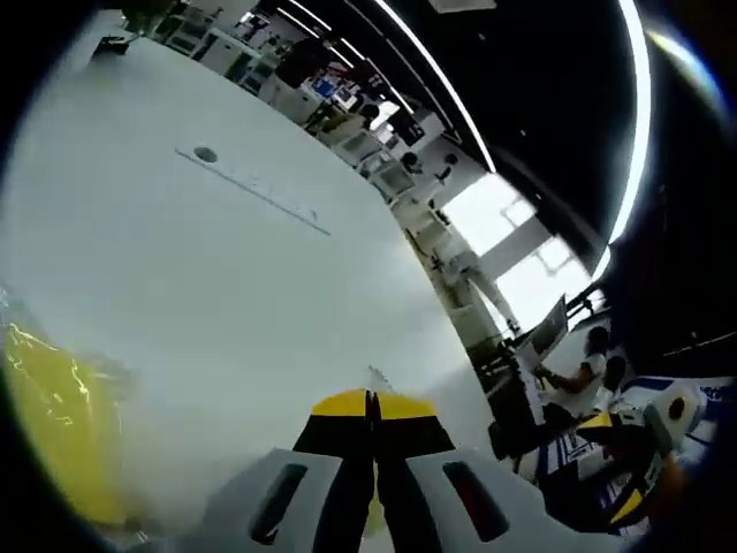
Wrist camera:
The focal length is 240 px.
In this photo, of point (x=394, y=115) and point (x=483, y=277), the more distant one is point (x=483, y=277).
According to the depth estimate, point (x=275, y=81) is 1.7 m from the camera.
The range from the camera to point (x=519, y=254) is 4.2 m.
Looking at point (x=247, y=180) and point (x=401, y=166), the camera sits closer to point (x=247, y=180).
